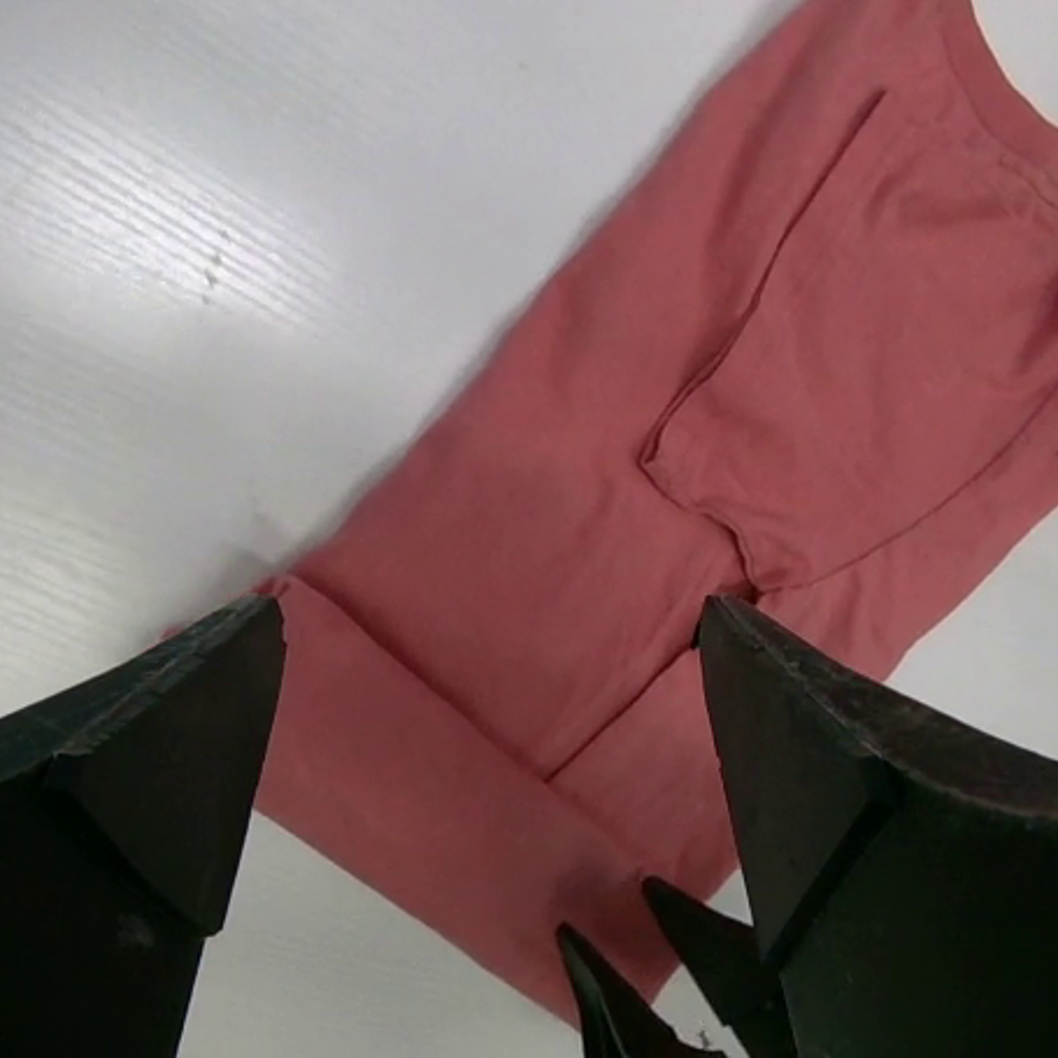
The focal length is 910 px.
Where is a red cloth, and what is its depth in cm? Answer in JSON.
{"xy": [868, 324], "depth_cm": 38.8}
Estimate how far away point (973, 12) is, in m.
0.373
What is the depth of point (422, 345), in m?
0.340
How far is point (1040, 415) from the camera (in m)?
0.420
